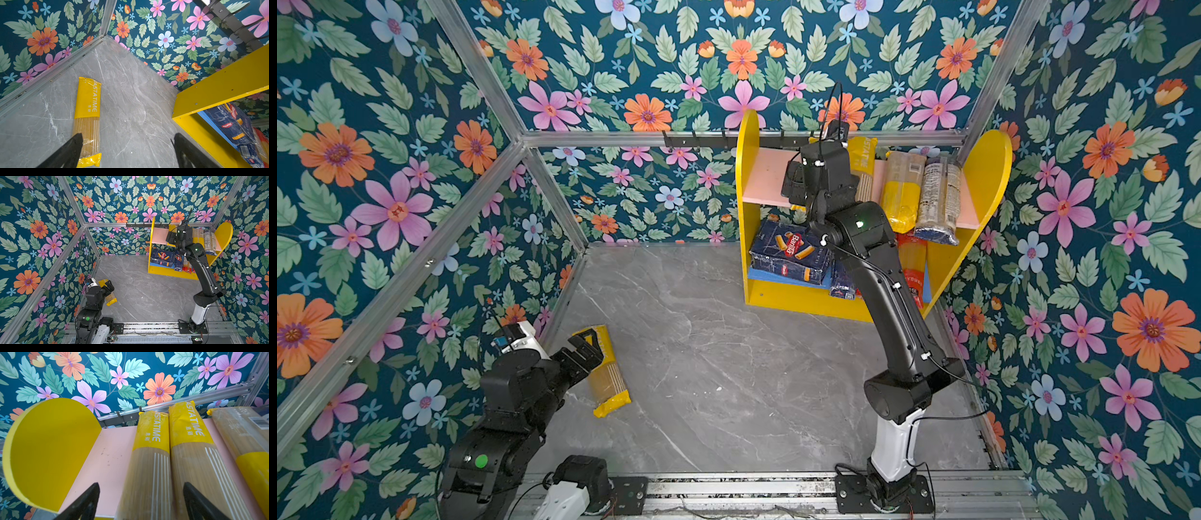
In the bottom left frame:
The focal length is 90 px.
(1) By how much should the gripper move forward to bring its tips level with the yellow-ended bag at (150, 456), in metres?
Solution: 0.062 m
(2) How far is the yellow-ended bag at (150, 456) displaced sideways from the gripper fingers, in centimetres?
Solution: 1.8 cm to the right
